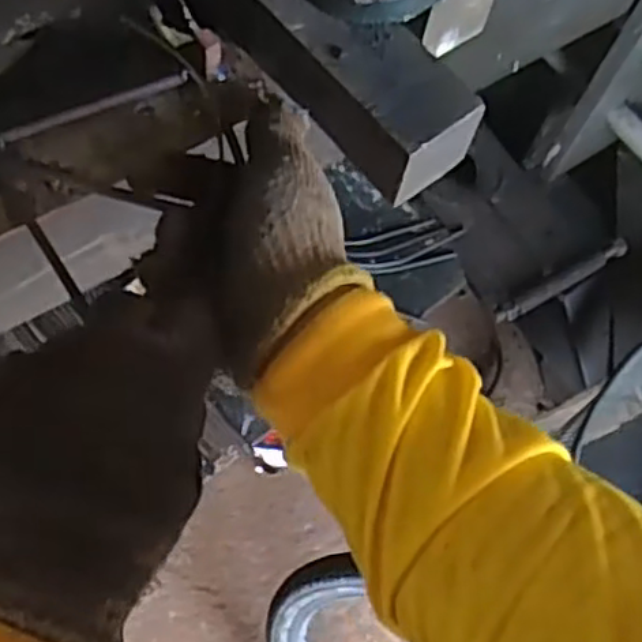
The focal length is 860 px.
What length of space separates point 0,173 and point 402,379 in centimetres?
22.3

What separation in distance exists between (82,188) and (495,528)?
24.6 cm

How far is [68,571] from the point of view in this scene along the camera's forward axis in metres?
0.292

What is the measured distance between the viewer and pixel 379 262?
1.047 meters

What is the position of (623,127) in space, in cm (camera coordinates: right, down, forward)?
(30.2, -19.4, 86.2)

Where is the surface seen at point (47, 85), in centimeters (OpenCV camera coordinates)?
(-50.5, -43.4, 156.5)

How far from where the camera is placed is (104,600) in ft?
0.977

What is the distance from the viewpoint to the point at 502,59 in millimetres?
666

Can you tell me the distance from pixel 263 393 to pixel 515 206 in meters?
0.798

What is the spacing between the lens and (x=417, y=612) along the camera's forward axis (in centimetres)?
32.8

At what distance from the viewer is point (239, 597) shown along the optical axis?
1257 mm

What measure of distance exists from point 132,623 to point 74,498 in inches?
41.54

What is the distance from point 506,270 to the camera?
41.41 inches

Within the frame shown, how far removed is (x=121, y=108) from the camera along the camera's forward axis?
0.432 metres

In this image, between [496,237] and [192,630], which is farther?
[192,630]

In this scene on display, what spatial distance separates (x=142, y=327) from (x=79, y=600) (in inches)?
3.96

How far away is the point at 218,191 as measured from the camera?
0.408m

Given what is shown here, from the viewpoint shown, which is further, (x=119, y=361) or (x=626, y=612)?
(x=119, y=361)

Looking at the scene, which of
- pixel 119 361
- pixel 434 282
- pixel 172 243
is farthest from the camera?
pixel 434 282

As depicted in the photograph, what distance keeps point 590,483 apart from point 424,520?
65 mm

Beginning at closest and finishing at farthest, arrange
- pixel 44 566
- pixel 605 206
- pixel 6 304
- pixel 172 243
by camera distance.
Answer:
pixel 44 566 < pixel 172 243 < pixel 6 304 < pixel 605 206

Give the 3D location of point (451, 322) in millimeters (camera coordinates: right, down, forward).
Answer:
(216, 2, 1421)

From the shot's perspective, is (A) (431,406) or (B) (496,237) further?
(B) (496,237)
